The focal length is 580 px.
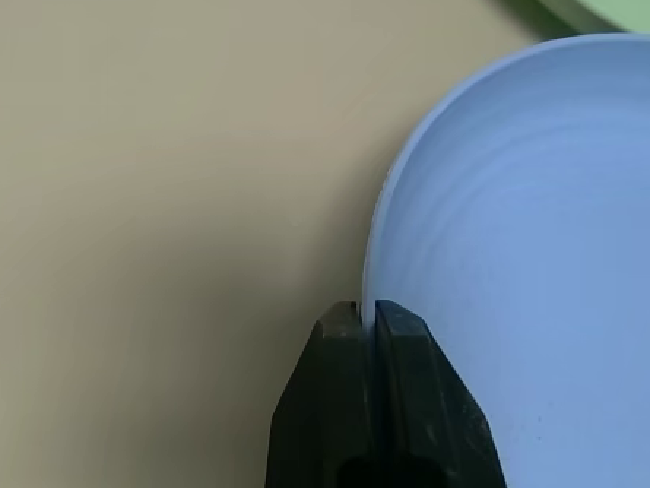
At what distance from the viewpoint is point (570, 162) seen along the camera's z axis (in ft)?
0.545

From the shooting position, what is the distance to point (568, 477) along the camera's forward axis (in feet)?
0.461

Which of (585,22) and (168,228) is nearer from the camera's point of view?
(168,228)

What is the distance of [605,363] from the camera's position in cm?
15.1

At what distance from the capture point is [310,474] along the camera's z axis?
7.5cm

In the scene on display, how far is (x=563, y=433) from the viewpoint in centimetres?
14.4

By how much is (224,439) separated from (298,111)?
103mm

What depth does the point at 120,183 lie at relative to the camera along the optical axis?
17.4 centimetres

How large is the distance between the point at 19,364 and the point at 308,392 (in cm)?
10.1

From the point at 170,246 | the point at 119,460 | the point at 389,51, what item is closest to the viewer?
the point at 119,460

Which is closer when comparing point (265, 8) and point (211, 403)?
point (211, 403)

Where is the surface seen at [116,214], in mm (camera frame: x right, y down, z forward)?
(-62, -9, 170)

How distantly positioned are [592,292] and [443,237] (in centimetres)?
4.5

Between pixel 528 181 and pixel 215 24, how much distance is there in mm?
115

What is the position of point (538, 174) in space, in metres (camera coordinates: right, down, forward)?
(0.060, -0.019, 0.163)

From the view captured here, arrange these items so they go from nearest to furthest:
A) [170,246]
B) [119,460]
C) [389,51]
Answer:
[119,460], [170,246], [389,51]

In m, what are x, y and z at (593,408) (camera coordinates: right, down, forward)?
(0.070, 0.043, 0.147)

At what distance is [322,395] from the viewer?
0.290 feet

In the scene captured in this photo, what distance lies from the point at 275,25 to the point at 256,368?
11.6 cm

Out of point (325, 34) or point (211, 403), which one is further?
point (325, 34)

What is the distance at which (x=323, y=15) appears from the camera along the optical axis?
202 millimetres

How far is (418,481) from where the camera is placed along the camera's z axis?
0.077 metres

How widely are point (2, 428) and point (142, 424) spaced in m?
0.036
